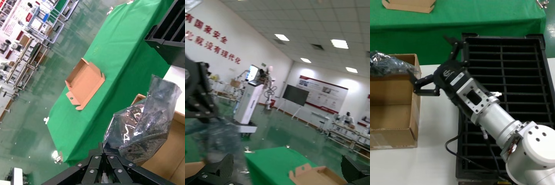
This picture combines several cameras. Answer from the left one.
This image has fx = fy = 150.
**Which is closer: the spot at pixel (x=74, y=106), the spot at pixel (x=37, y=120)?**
the spot at pixel (x=74, y=106)

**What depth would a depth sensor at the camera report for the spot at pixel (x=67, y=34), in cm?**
599.0 centimeters

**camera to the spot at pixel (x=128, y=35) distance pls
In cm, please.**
94.2 centimeters

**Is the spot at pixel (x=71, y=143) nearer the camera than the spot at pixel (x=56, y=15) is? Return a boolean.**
true

